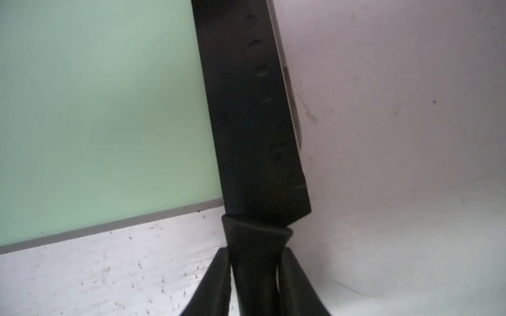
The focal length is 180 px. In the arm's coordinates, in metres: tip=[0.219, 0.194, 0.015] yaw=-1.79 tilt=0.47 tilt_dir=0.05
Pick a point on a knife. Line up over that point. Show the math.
Knife: pixel (254, 122)
Going straight down, the gripper lands at: (252, 258)
Gap right in the image: about 0.000 m
Gap up in the image: about 0.068 m
Image right, in the arm's axes = (cos(yaw), sin(yaw)) = (cos(-1.79), sin(-1.79)) = (-0.217, -0.976)
Image up, in the arm's axes = (-sin(yaw), cos(yaw)) = (0.976, -0.217)
Move = gap right * image right + gap up * image up = 0.000 * (-0.217, -0.976) + 0.068 * (0.976, -0.217) = (0.066, -0.015) m
Target = tip + move = (0.219, 0.194) + (0.066, -0.015) = (0.285, 0.179) m
Length of the move = sqrt(0.066^2 + (-0.015)^2) = 0.068 m
Already lined up (within 0.02 m)? 0.068 >= 0.02, so no
